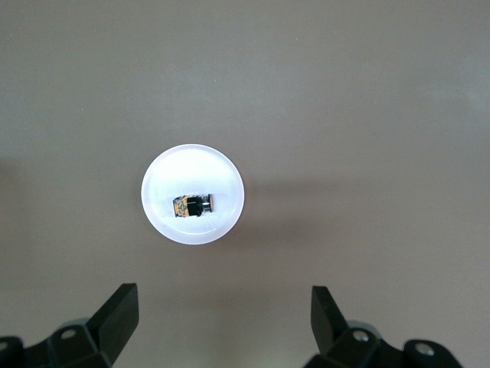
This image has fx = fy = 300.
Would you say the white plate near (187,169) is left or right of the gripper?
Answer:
Left.
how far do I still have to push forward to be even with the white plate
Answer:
Approx. 15.3 in.
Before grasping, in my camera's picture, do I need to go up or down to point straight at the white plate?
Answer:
Up.
